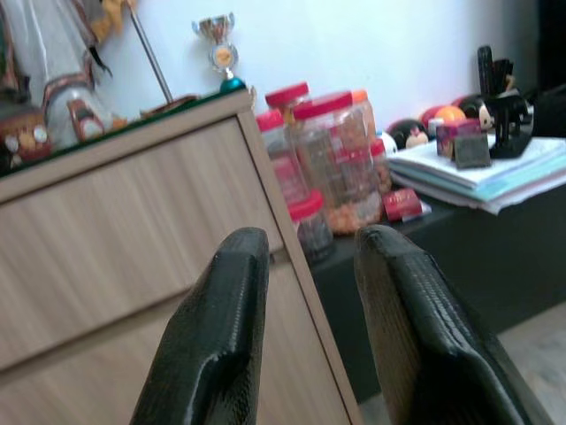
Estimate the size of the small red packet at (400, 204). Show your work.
Actual size ≈ 6.9 cm
Edges: (385, 208), (419, 200)
Apparent size = √((419 - 385)² + (208 - 200)²) = 35 px
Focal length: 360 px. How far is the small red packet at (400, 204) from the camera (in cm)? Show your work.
Depth = focal length × actual size / apparent size = 360 × 6.9 / 35 = 71.0 cm
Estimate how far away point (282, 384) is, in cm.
47.0
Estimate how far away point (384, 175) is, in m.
0.83
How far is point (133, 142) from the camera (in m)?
0.34
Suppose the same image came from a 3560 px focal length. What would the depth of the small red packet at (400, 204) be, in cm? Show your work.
Depth = focal length × actual size / apparent size = 3560 × 6.9 / 35 = 701.8 cm
